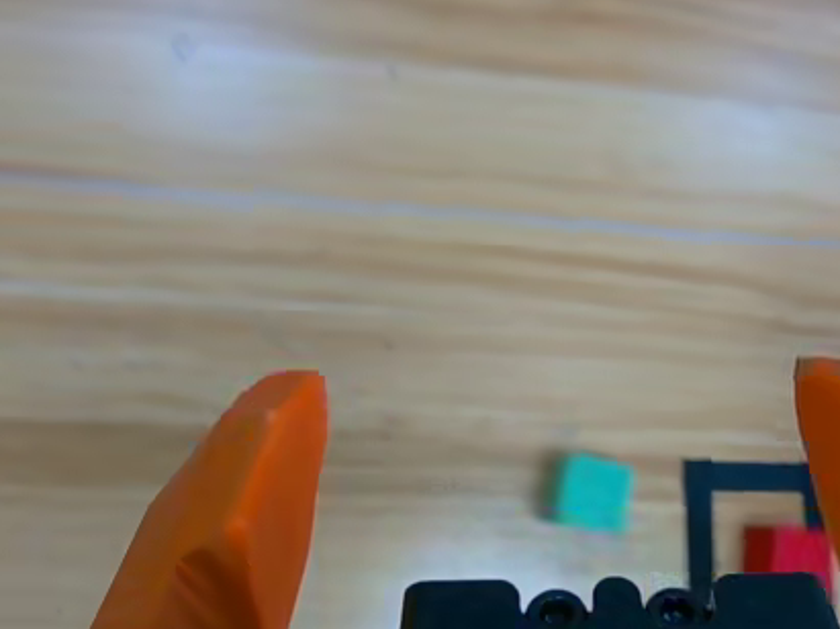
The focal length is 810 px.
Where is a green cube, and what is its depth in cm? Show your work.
Position in the image: (593, 487)
Edge pixels: (557, 487), (630, 498)
Size in pixels = sqrt((630 - 557)^2 + (498 - 487)^2) = 74 px
Physical size ≈ 4.2 cm
Depth = focal length * physical size / size in pixels = 810 * 4.2 / 74 = 46.0 cm
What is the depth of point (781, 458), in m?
0.52
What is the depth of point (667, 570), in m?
0.49
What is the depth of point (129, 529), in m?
0.44
